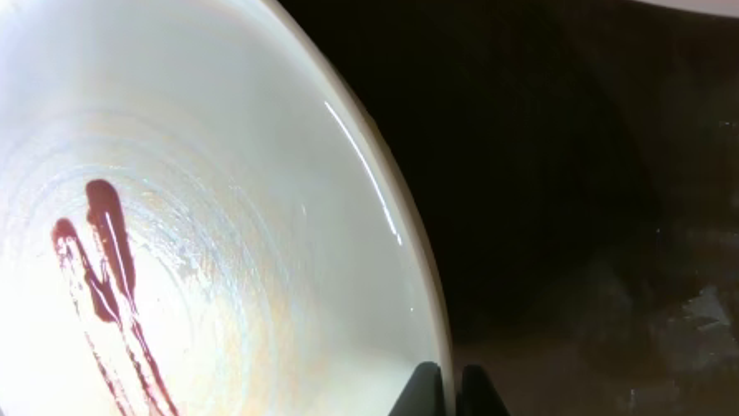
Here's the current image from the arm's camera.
Query: Right or left: which way to slide the gripper toward the white plate near (125, 70)?
a: right
b: left
Result: b
Query: tcp to the white plate near (125, 70) along the approach axis, how far
a: 9.4 cm
b: 19.8 cm
c: 41.3 cm
d: 4.5 cm
Result: d
